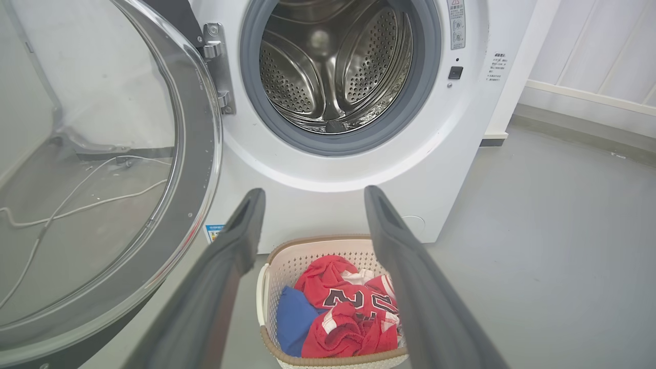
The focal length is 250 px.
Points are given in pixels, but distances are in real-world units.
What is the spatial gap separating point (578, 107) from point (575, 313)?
1.507 m

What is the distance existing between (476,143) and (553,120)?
1.476 meters

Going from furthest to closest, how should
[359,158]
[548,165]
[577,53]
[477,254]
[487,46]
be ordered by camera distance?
[577,53] > [548,165] > [477,254] > [359,158] > [487,46]

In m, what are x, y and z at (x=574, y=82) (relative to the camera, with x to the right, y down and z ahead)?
(1.477, -0.562, 1.419)

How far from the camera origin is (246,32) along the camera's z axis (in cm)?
38.2

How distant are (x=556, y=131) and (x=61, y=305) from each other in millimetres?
2054

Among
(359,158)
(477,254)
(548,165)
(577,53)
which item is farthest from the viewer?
(577,53)

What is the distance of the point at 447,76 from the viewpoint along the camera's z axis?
450 mm

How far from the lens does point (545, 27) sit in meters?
0.970

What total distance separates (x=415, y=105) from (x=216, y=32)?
0.360m

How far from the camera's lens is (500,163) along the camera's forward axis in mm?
1134

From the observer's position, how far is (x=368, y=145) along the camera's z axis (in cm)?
51.4

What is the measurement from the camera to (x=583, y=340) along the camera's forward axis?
51.8cm

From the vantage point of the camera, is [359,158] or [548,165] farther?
[548,165]

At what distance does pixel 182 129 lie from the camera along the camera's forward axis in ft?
1.023

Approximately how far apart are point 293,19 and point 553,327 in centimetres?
99.3

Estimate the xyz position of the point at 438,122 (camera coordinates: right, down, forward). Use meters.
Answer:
(0.225, -0.110, 0.500)

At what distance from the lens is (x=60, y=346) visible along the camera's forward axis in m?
0.175

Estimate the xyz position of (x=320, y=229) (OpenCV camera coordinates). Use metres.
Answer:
(-0.013, 0.129, 0.619)

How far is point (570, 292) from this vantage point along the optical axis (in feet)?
2.020

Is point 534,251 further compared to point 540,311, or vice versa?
point 534,251

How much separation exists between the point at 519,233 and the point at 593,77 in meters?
1.308

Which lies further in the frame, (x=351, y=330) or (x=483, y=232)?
(x=483, y=232)
